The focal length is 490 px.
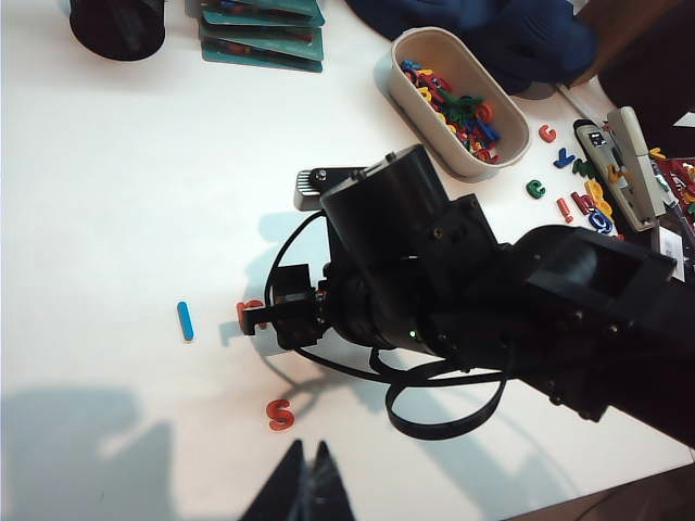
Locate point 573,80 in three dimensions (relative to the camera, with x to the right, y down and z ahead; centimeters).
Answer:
(30.6, -25.5, 69.9)

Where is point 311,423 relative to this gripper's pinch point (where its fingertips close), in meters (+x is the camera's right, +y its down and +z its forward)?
(-0.028, 0.095, 0.309)

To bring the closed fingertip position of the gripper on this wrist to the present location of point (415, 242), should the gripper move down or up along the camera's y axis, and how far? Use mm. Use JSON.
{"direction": "up", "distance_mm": 47}

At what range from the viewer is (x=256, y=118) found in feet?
1.648

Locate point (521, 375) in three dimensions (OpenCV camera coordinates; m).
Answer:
(0.068, 0.047, 0.205)

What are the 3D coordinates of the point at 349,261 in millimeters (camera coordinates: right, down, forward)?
(-5, -1, 329)

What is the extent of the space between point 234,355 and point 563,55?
1.709 ft

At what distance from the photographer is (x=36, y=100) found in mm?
429

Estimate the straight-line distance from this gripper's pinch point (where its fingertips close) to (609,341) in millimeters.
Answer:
134

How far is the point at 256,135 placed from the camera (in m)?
0.495

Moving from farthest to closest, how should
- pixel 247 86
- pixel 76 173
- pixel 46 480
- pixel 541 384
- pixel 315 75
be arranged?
pixel 315 75
pixel 247 86
pixel 76 173
pixel 46 480
pixel 541 384

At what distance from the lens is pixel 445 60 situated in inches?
23.65

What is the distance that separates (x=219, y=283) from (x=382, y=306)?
0.209 meters

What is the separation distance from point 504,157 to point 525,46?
139mm

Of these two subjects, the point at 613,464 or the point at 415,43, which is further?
the point at 415,43

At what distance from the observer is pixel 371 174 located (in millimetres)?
230

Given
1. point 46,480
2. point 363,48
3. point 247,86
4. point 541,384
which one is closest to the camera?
point 541,384

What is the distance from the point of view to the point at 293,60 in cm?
55.0

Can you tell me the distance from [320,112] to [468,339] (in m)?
0.380

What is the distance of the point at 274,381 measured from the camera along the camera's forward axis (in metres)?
0.406

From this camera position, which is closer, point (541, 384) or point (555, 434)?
point (541, 384)

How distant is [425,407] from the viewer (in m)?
0.445

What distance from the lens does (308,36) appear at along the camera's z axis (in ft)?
1.806

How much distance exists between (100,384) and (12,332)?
72 mm

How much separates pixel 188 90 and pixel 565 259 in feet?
1.352

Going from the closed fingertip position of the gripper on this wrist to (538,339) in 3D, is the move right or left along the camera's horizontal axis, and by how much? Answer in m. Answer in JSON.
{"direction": "right", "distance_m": 0.082}

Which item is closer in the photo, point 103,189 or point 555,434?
point 103,189
